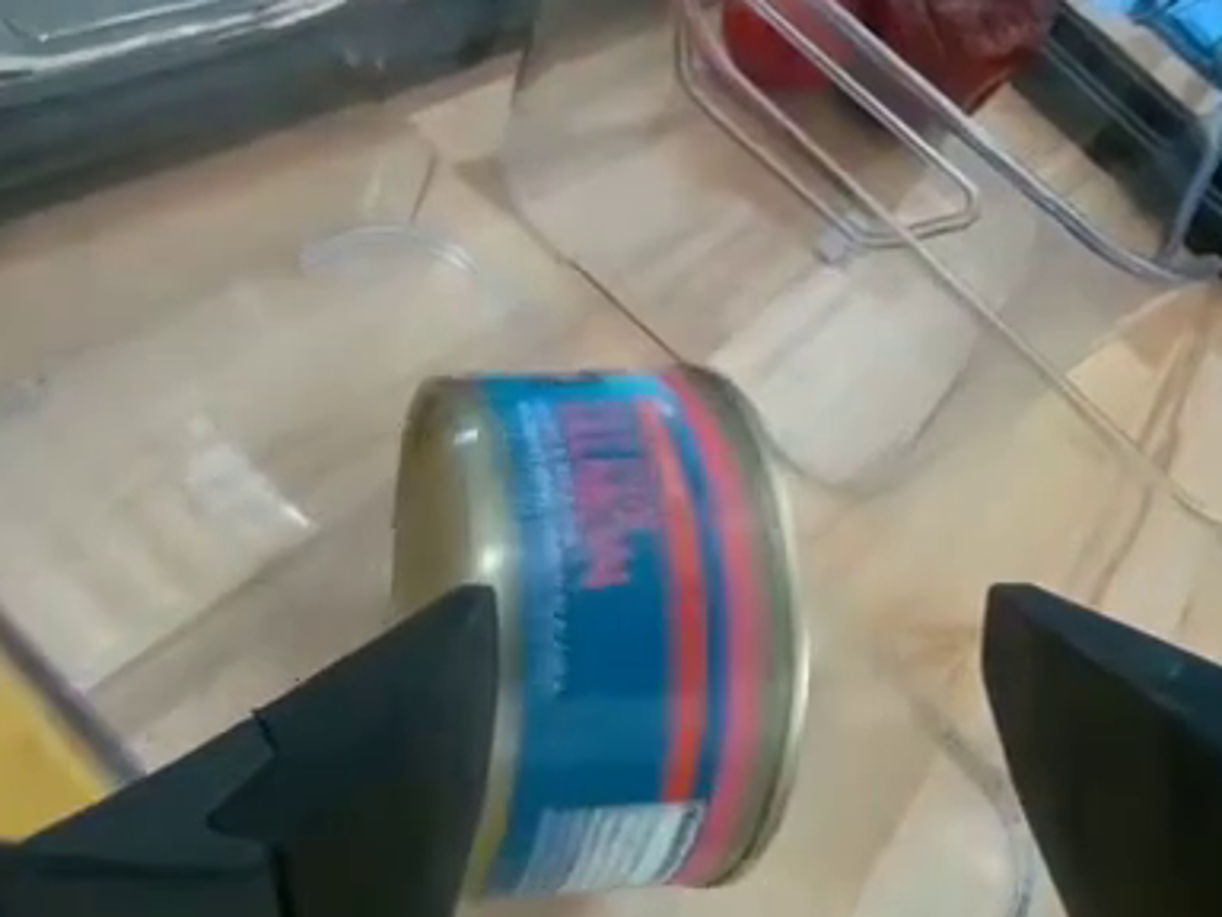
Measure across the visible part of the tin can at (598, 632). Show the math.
Real size ~ 7.1 cm
Edge pixels: (585, 371), (612, 886)
Apparent size = sqrt((612 - 585)**2 + (886 - 371)**2) = 516 px
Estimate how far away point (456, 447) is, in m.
0.138
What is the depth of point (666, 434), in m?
0.145
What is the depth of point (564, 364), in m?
0.257
